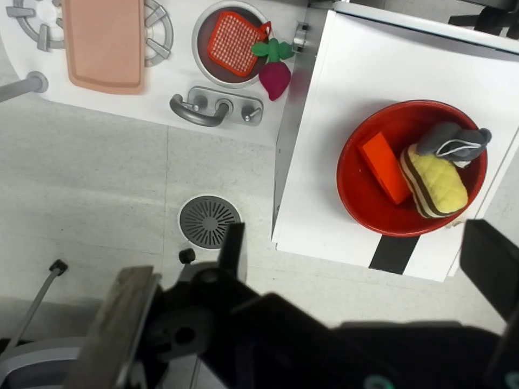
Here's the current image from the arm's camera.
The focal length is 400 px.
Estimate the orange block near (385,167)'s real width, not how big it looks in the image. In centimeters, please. 3.3
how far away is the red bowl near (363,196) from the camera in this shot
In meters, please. 0.488
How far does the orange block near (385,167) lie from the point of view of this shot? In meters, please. 0.463
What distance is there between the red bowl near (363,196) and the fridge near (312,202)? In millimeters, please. 65
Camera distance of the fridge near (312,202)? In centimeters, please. 50.8
